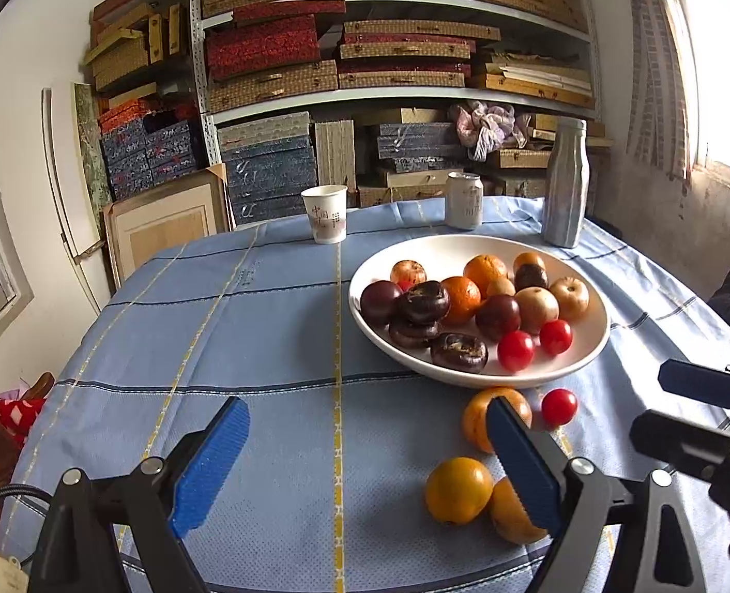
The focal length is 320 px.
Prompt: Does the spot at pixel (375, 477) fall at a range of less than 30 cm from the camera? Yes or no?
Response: Yes

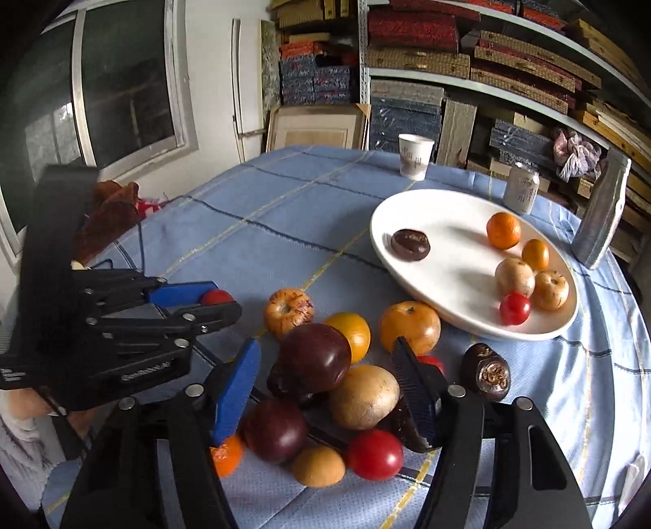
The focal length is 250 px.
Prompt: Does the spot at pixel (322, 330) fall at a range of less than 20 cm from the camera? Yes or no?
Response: Yes

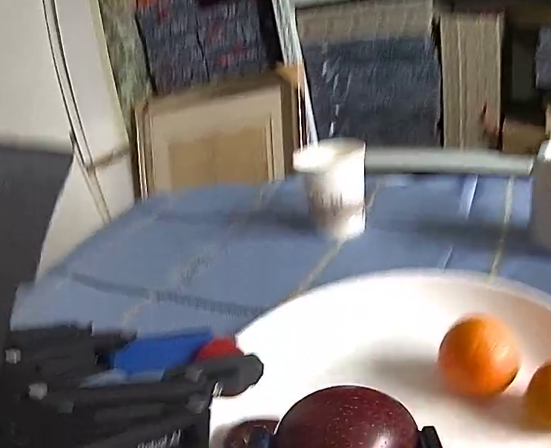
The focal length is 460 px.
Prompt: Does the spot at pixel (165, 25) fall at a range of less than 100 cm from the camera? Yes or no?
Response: No

